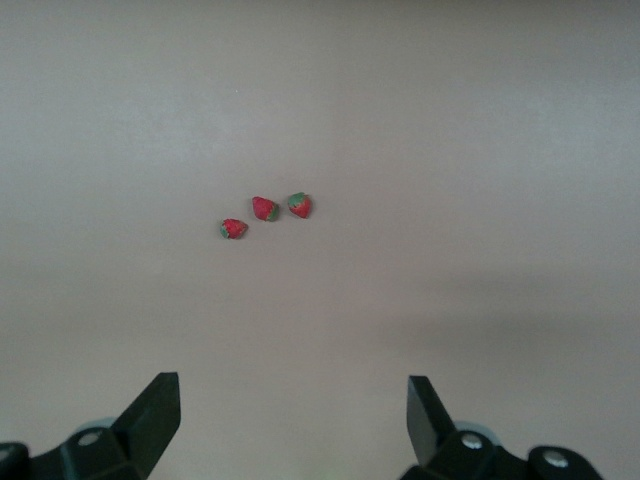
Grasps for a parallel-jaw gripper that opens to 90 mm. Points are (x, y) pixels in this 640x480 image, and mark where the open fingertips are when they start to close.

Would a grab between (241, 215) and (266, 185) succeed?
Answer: No

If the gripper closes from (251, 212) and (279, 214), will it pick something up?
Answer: Yes

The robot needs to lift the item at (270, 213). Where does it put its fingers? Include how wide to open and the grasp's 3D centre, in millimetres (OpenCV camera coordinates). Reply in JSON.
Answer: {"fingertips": [[257, 188], [272, 227]], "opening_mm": 63, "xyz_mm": [-87, -50, 587]}

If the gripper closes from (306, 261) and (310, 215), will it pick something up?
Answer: No

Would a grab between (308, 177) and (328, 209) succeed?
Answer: No

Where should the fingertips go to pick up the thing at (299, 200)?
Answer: [[290, 189], [309, 220]]

